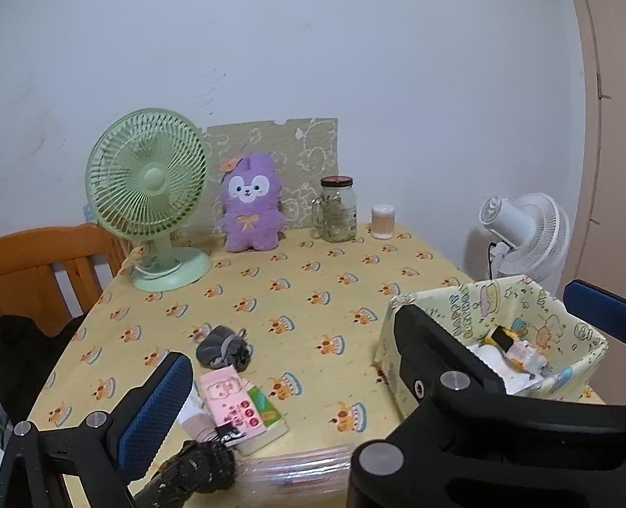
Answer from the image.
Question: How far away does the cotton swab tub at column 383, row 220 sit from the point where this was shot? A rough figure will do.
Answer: 687 millimeters

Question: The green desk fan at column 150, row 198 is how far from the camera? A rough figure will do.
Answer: 419 millimeters

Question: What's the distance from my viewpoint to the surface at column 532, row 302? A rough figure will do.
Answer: 294 millimeters

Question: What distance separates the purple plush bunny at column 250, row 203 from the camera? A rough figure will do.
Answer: 636 millimeters

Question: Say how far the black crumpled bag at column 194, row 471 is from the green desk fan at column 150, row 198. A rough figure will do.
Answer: 382 millimeters

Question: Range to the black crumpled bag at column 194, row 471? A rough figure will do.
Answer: 187 millimeters

